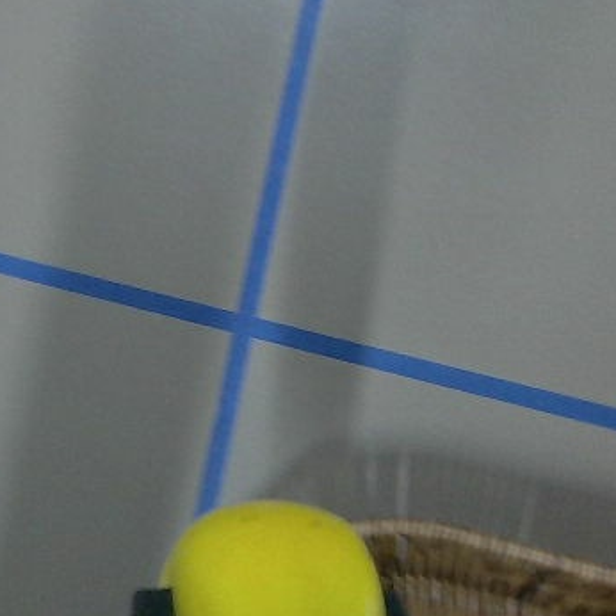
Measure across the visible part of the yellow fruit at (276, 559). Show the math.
Actual size ~ 4.0 cm
Endpoints: (168, 559), (371, 559)
Size in the image = 371 - 168 = 203 px
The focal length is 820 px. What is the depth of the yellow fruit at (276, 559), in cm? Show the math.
Depth = focal length * actual size / size in the image = 820 * 4.0 / 203 = 16.2 cm
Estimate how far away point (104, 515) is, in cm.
42.6
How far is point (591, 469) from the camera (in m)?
0.399
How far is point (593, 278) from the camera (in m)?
0.402
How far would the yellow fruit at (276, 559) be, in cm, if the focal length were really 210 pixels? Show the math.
Depth = focal length * actual size / size in the image = 210 * 4.0 / 203 = 4.1 cm
